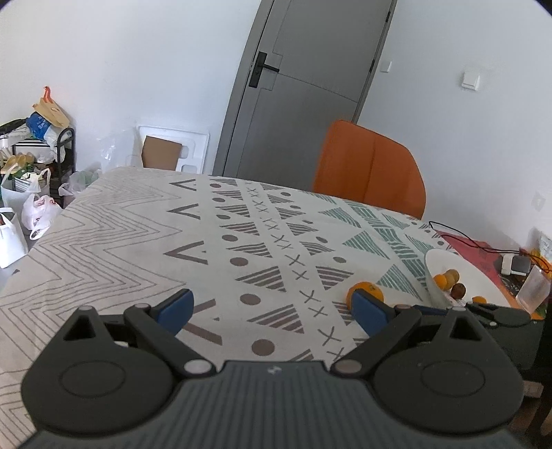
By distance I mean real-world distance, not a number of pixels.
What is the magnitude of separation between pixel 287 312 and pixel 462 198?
3.459 feet

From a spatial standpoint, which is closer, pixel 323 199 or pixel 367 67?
pixel 323 199

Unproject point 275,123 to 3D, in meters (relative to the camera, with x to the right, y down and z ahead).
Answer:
(0.005, -0.684, 1.532)

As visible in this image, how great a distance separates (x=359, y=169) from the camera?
0.771m

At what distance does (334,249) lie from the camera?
334 mm

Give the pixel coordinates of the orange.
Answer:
[375,291]

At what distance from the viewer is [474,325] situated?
68 mm

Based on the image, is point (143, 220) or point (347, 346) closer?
point (347, 346)

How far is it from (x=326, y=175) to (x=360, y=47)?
1.349 m

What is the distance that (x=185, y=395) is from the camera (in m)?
0.047

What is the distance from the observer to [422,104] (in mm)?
1083

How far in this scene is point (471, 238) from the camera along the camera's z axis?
82.1cm

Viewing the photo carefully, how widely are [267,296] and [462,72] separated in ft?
4.453

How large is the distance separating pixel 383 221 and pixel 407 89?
119.2cm

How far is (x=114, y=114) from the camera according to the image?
1231 millimetres

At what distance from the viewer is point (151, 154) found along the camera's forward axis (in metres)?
1.385

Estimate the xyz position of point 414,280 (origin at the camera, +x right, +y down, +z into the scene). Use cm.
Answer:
(20.2, 7.1, 32.7)

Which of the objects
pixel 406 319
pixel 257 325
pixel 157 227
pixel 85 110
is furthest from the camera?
pixel 85 110
